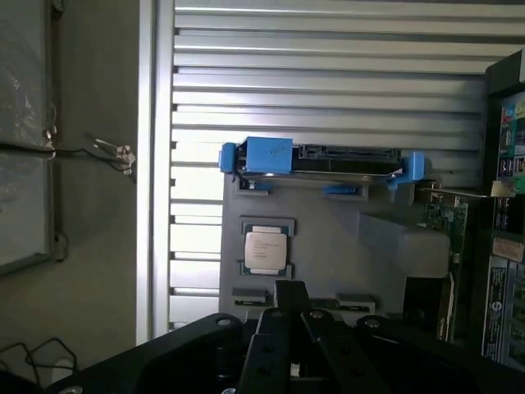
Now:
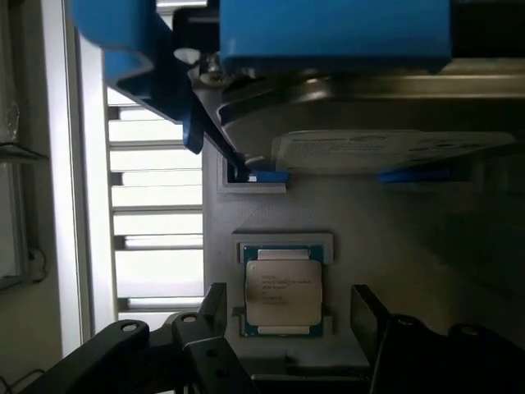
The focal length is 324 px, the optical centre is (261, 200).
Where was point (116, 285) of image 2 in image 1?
[169, 243]
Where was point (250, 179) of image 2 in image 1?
[250, 187]
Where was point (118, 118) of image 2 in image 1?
[177, 148]
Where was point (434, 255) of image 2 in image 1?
[351, 235]
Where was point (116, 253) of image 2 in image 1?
[171, 225]
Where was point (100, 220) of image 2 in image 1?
[163, 205]
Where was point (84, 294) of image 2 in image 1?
[151, 248]
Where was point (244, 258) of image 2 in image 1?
[244, 231]
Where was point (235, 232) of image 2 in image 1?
[241, 216]
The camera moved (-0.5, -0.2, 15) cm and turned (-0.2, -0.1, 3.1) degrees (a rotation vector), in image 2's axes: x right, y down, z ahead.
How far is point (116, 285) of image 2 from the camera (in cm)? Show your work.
Match in image 1: (169, 243)
Lens distortion: small
Without the rotation = (169, 243) rotated by (0.2, 0.1, -3.1) degrees = (172, 247)
Parallax in x = 172 - 116 = 56 px
Pixels from centre = 172 - 261 = -89 px
Depth = (focal length * move right - pixels from centre * move ahead) / parallax = (324 * (-0.5) - (-89) * 15) / 56 = (-162 - (-1335)) / 56 = 1173 / 56 = 20.9 cm
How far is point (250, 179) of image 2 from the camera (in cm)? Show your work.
Match in image 1: (250, 187)
Lens distortion: small
Without the rotation = (250, 187) rotated by (0.2, 0.1, -3.1) degrees = (250, 186)
Parallax in y = 186 - 179 = 7 px, too small to triangulate
Depth ≈ 18.6 cm
